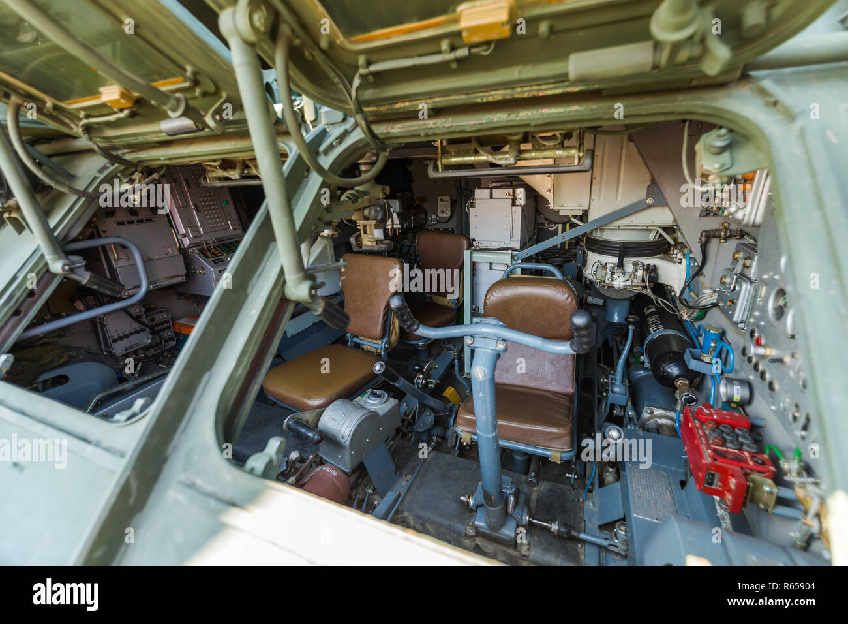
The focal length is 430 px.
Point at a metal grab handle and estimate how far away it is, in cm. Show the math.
Pixel: (500, 330)
Endpoints: (395, 315), (593, 341)
Size in pixels = √((593 - 395)² + (341 - 315)²) = 200 px
Real size ≈ 55.9 cm
Depth = focal length · real size / size in pixels = 430 · 55.9 / 200 = 120.2 cm
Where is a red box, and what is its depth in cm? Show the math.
Pixel: (720, 459)
Endpoints: (690, 407), (745, 500)
Size in pixels = √((745 - 690)² + (500 - 407)²) = 108 px
Real size ≈ 25.4 cm
Depth = focal length · real size / size in pixels = 430 · 25.4 / 108 = 101.1 cm
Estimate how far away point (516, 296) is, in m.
1.827
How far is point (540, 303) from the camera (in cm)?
179.3
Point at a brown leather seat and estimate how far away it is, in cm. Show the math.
Pixel: (529, 367)
Endpoints: (529, 444), (534, 277)
Size in pixels = √((534 - 529)² + (444 - 277)²) = 167 px
Real size ≈ 69.6 cm
Depth = focal length · real size / size in pixels = 430 · 69.6 / 167 = 179.2 cm
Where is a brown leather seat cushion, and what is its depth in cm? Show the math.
Pixel: (526, 417)
Endpoints: (460, 408), (571, 423)
Size in pixels = √((571 - 460)² + (423 - 408)²) = 112 px
Real size ≈ 42.3 cm
Depth = focal length · real size / size in pixels = 430 · 42.3 / 112 = 162.4 cm
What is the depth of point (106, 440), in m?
0.974
